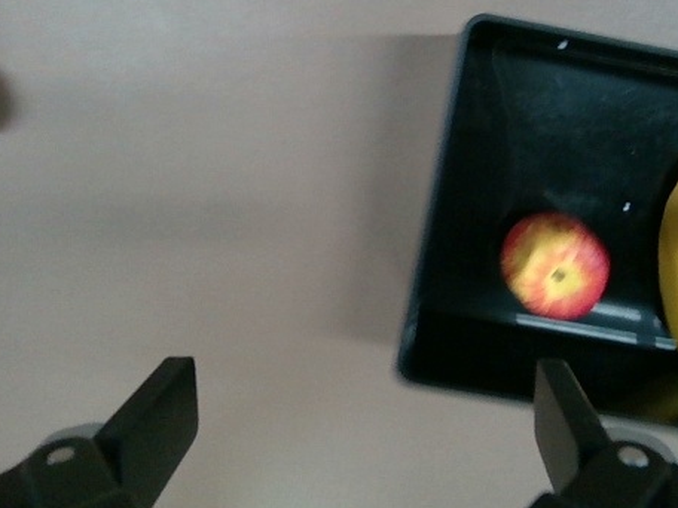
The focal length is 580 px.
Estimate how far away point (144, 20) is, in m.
0.428
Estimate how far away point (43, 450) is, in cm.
10.5
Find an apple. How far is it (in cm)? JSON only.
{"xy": [553, 262], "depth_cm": 39.1}
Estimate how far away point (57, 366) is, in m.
0.501
